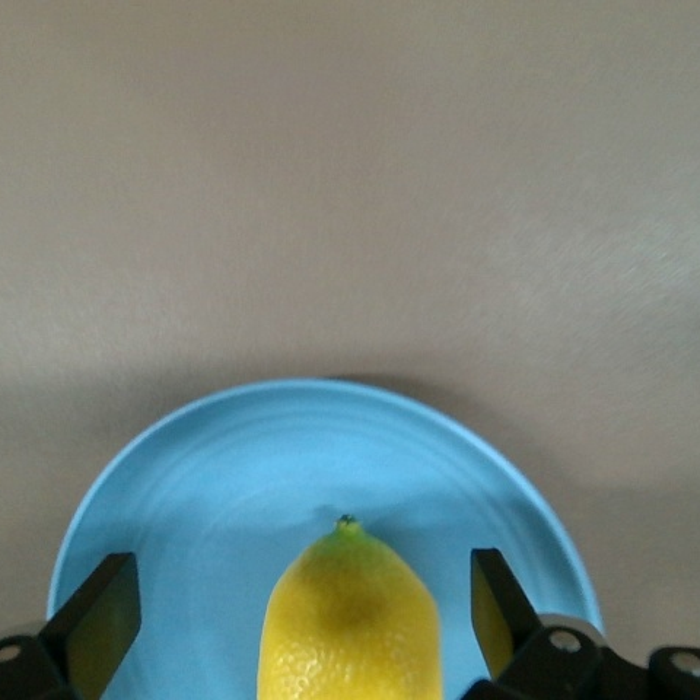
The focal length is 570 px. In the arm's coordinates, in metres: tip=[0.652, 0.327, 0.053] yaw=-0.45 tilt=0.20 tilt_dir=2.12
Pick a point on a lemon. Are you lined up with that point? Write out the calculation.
Lemon: pixel (350, 630)
Where the gripper would land: (329, 519)
Gap right in the image ~ 0.013 m
Gap up in the image ~ -0.020 m
Image right, in the arm's axes = (cos(yaw), sin(yaw)) = (cos(-0.45), sin(-0.45)) = (0.900, -0.435)
Image up, in the arm's axes = (-sin(yaw), cos(yaw)) = (0.435, 0.900)
Move = gap right * image right + gap up * image up = 0.013 * (0.900, -0.435) + (-0.020) * (0.435, 0.900) = (0.003, -0.024) m
Target = tip + move = (0.652, 0.327) + (0.003, -0.024) = (0.655, 0.303) m
Length of the move = sqrt(0.003**2 + (-0.024)**2) = 0.024 m
Lined up (within 0.02 m)? 0.024 >= 0.02, so no
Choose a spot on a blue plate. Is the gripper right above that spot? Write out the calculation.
Blue plate: pixel (234, 481)
Where the gripper would land: (329, 519)
Gap right in the image ~ -0.038 m
Gap up in the image ~ 0.010 m
Image right, in the arm's axes = (cos(yaw), sin(yaw)) = (cos(-0.45), sin(-0.45)) = (0.900, -0.435)
Image up, in the arm's axes = (-sin(yaw), cos(yaw)) = (0.435, 0.900)
Move = gap right * image right + gap up * image up = -0.038 * (0.900, -0.435) + 0.010 * (0.435, 0.900) = (-0.030, 0.026) m
Target = tip + move = (0.652, 0.327) + (-0.030, 0.026) = (0.622, 0.353) m
Length of the move = sqrt((-0.030)**2 + 0.026**2) = 0.040 m
Lined up (within 0.02 m)? 0.040 >= 0.02, so no
